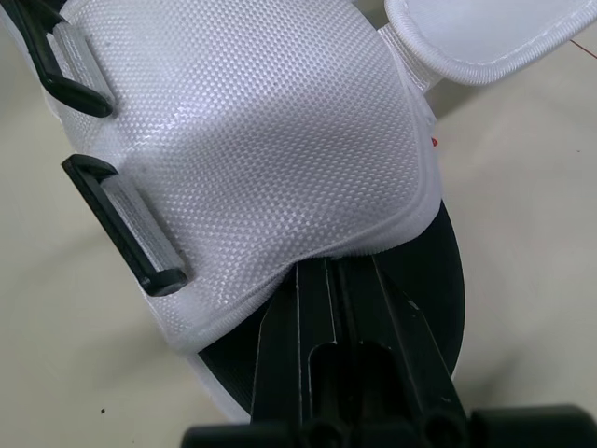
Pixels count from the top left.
Am I right that point (x=409, y=169) is closer to the camera than point (x=109, y=428), or not? (Y/N)
Y.
Am I right that point (x=434, y=60) is closer to the camera than point (x=257, y=55), or not? (Y/N)
N.
Range to point (x=187, y=166) (millimetres)?
The distance between the lens and point (x=187, y=166) is 82 millimeters.
What is the Euclidean distance between point (x=409, y=169) and point (x=257, y=55) (millimetres)?
As the crow flies, point (x=409, y=169) to point (x=257, y=55) is 44 millimeters.
In this picture, how far from the camera is point (x=81, y=147) (millimetres)?
The depth of point (x=81, y=147) is 93 millimeters.
Quick check: how far is point (x=109, y=428) from point (x=187, y=166) (millimetres)?
Between point (x=109, y=428) and point (x=187, y=166), the distance is 84 millimeters.
Need depth of point (x=304, y=135) from the camera. Answer in millimetres.
Point (x=304, y=135) is at a depth of 81 millimeters.
